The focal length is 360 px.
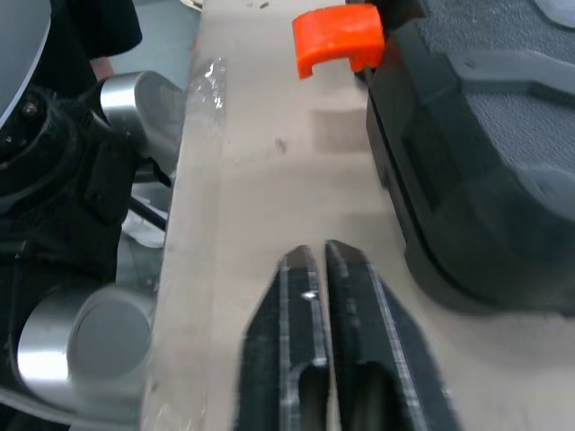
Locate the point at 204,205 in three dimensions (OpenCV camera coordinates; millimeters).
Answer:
(-35, -5, 158)

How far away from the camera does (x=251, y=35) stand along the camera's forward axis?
0.217 meters

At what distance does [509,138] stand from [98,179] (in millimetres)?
265

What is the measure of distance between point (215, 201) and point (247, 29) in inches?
4.98

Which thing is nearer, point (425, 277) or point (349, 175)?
point (425, 277)

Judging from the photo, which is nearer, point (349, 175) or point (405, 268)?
point (405, 268)

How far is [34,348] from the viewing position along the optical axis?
0.227m

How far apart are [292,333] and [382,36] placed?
12.7 centimetres

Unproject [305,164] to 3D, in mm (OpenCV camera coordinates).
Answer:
(10, -23, 164)

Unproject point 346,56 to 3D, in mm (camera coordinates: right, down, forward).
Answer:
(26, -66, 146)

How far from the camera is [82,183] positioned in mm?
255

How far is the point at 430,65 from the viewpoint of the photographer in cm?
11.2

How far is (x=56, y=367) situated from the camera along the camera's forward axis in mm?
227

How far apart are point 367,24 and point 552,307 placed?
121 millimetres

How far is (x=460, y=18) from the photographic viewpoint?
0.396ft

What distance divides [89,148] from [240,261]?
18.8 cm

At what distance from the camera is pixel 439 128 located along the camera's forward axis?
0.105 m

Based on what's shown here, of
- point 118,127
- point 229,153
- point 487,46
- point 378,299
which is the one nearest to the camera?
point 378,299

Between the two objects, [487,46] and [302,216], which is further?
[302,216]

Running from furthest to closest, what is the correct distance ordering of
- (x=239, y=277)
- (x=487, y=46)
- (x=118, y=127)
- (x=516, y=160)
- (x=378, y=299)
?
(x=118, y=127) > (x=239, y=277) > (x=487, y=46) > (x=516, y=160) > (x=378, y=299)

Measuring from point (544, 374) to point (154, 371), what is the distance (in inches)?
5.14

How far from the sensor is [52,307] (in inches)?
9.34

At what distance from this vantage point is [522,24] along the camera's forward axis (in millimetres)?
117
